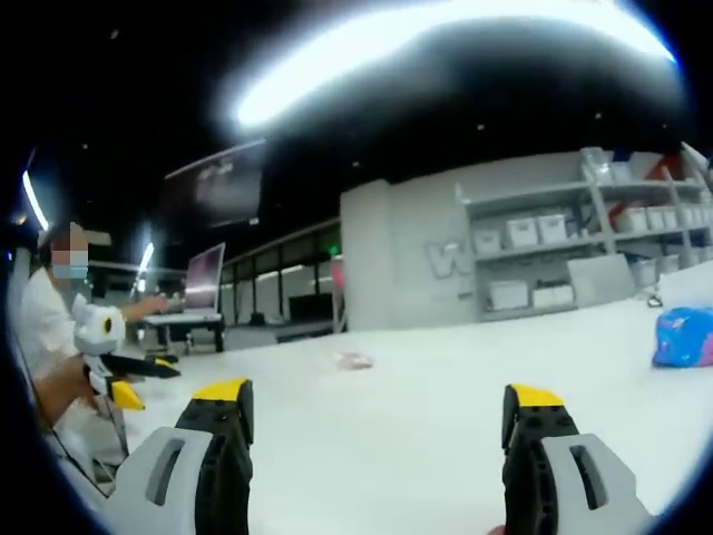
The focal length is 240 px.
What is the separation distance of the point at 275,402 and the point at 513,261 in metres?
2.757

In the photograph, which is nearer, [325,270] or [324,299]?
[324,299]

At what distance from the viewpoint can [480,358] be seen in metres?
0.449

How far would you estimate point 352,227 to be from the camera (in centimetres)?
313.6

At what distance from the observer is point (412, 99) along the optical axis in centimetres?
184.7

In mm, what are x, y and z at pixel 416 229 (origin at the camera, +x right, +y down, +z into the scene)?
(565, -622, 2997)

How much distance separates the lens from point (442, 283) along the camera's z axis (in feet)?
9.113

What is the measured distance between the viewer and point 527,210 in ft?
7.303

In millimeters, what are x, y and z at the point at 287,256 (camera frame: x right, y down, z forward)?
(-1651, -387, 4380)

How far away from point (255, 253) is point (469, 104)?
189.85 inches

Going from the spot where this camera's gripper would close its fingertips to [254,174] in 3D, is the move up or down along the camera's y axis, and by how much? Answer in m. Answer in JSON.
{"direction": "up", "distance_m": 0.416}

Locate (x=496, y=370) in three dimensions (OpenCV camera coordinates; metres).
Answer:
(0.215, 0.163, 0.347)

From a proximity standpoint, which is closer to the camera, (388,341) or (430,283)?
(388,341)

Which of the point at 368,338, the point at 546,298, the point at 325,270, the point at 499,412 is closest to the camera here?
the point at 499,412

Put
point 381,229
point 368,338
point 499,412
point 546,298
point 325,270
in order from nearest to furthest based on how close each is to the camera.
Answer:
point 499,412 → point 368,338 → point 546,298 → point 381,229 → point 325,270

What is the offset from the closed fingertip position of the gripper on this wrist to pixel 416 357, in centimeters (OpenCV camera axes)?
(9.5, 14.2, 42.2)

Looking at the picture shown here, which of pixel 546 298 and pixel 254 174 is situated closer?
pixel 254 174

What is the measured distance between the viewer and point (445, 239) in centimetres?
281.7

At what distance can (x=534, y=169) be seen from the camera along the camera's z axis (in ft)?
7.587

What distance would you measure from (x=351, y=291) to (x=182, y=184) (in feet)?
8.080

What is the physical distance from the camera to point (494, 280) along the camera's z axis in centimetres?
247.8

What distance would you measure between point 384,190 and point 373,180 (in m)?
0.247

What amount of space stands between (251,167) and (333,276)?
7.683 feet

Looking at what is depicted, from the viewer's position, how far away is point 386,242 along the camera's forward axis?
2.917m

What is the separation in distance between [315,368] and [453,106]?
2.595m

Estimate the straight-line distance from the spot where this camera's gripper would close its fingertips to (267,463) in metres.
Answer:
0.147

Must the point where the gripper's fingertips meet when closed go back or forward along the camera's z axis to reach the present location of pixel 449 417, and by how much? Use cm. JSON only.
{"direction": "forward", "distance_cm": 9.2}
